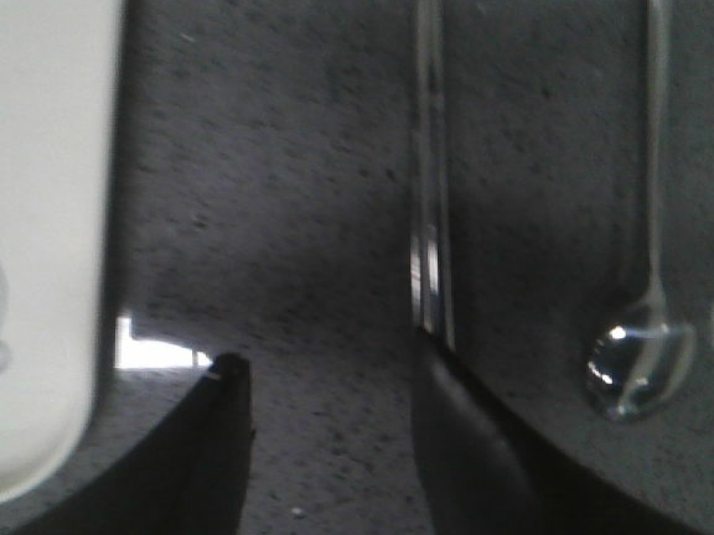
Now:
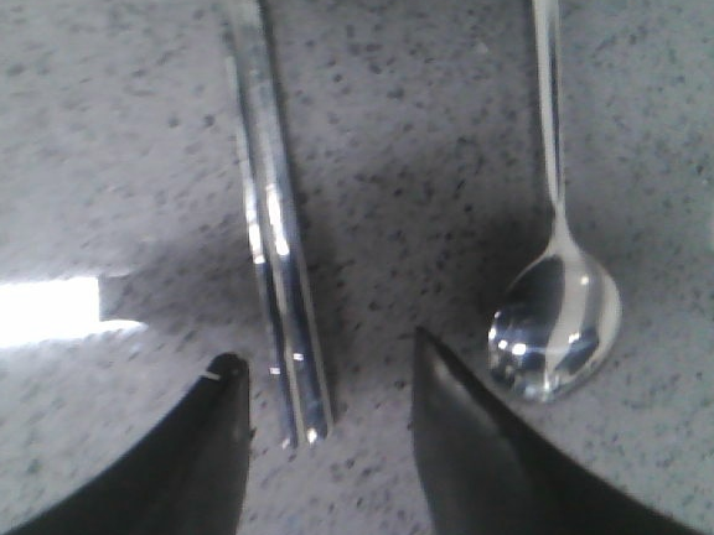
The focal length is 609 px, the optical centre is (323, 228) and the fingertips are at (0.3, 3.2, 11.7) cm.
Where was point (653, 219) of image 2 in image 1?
out of view
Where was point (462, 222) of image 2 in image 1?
[575, 271]
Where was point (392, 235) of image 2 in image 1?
[518, 275]
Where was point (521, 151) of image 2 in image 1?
[625, 222]
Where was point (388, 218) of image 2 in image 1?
[517, 262]
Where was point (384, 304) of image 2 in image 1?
[506, 328]
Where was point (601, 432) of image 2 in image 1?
[669, 451]
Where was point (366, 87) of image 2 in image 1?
[511, 161]
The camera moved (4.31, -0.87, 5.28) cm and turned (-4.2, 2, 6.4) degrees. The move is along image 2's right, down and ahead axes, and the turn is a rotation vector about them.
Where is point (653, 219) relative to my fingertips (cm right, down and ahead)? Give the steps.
Same point in image 1: out of view, so can't triangulate
Depth: about 17.3 cm
Right of the camera = (x - centre x) * depth / focal length = (653 - 323) * 17.3 / 609 = 9.4 cm
Down from the camera = (y - centre y) * depth / focal length = (219 - 228) * 17.3 / 609 = -0.3 cm
From the fingertips = (right, down, depth) - fingertips = (9.4, -0.3, 17.3) - (0.3, 3.2, 11.7) = (9.1, -3.5, 5.6) cm
Would closing now pinch that exact spot? no
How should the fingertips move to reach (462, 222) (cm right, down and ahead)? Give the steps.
Same point in image 1: (575, 271)
Lens distortion: small
With the camera's turn undone = (575, 271) rotated by (4.2, -2, -6.4) degrees = (551, 199)
Parallax in x = 551 - 462 = 89 px
Pixels from centre = 551 - 323 = 228 px
Depth = (focal length * move right - pixels from centre * move ahead) / parallax = (609 * 4.31 - 228 * 5.28) / 89 = (2624.79 - 1203.84) / 89 = 1420.95 / 89 = 16.0 cm
Right of the camera = (x - centre x) * depth / focal length = (462 - 323) * 16.0 / 609 = 3.7 cm
Down from the camera = (y - centre y) * depth / focal length = (222 - 228) * 16.0 / 609 = -0.2 cm
From the fingertips = (right, down, depth) - fingertips = (3.7, -0.2, 16.0) - (0.3, 3.2, 11.7) = (3.4, -3.4, 4.3) cm
Would closing now pinch that exact spot? no
